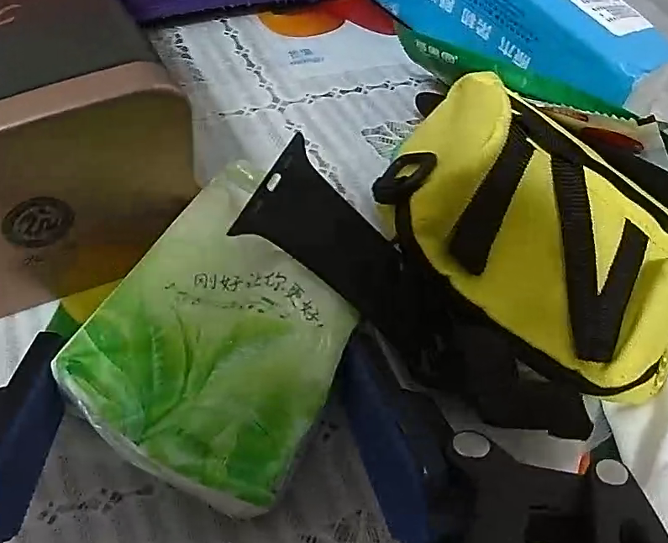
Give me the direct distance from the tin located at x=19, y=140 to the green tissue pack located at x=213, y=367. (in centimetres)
6.0
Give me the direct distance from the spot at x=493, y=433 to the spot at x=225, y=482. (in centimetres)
7.6
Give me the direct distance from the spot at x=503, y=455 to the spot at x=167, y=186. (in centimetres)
9.6
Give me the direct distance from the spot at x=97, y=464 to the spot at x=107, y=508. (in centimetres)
1.1
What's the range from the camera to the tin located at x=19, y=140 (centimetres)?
8.6
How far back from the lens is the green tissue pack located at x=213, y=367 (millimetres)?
100
